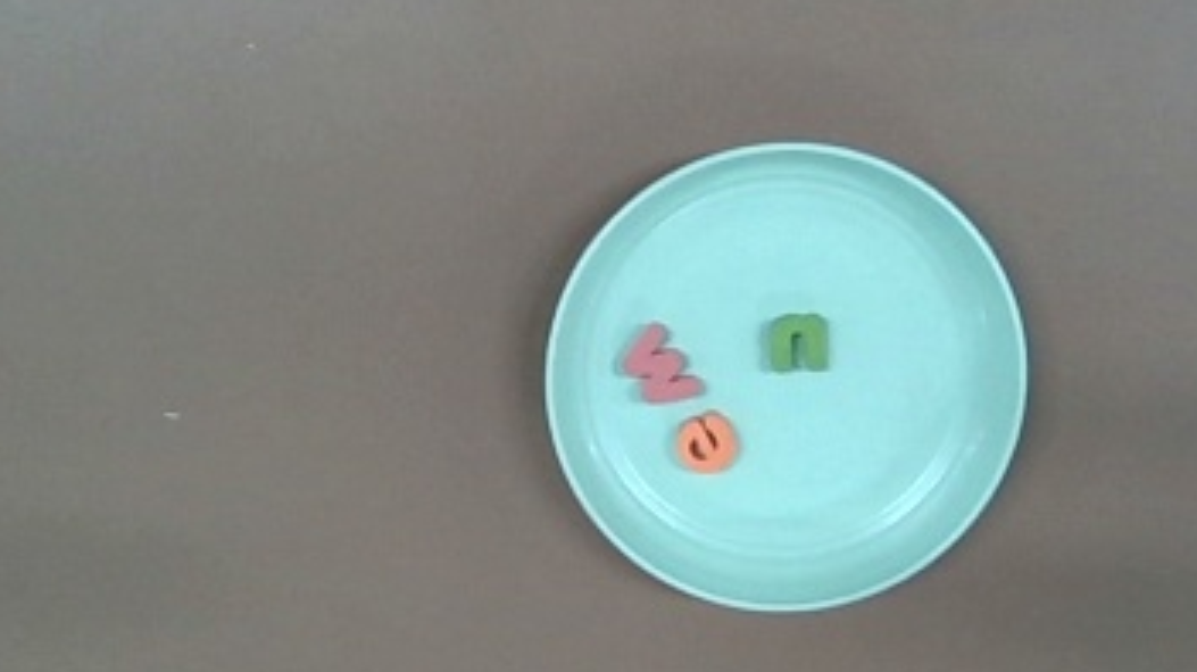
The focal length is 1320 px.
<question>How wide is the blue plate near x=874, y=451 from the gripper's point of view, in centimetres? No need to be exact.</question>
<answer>approximately 20cm</answer>
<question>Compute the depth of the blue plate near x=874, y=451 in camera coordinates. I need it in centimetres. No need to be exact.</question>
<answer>approximately 57cm</answer>
